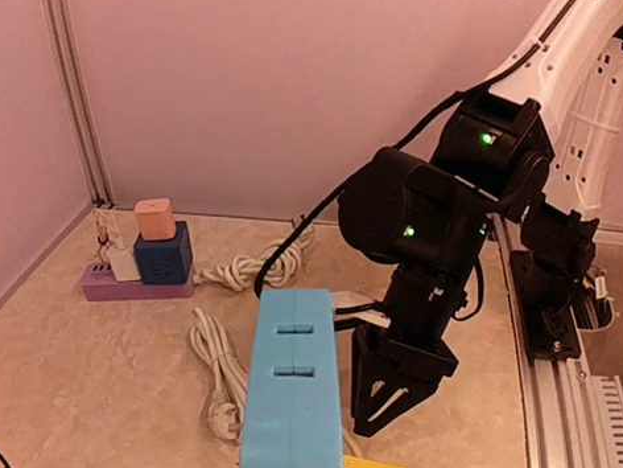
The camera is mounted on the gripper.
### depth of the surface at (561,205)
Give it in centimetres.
I'd say 45.7 cm.

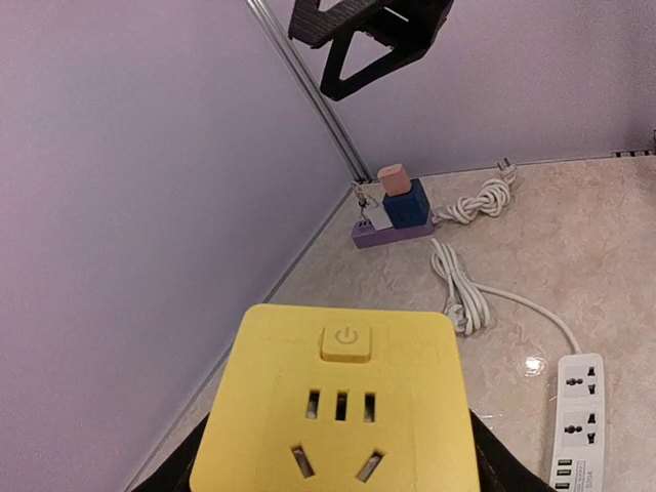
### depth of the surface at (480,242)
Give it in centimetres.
I'd say 53.7 cm.

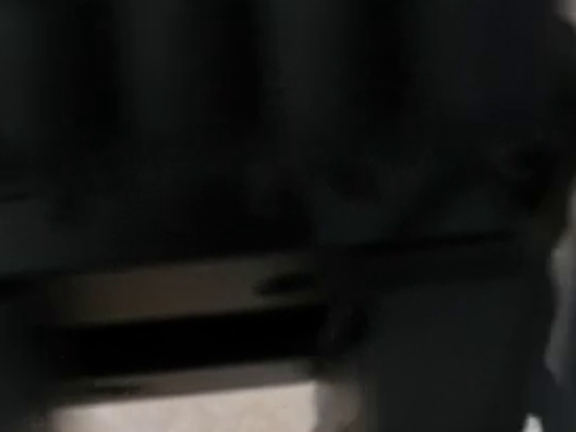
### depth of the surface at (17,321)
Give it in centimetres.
I'd say 12.0 cm.

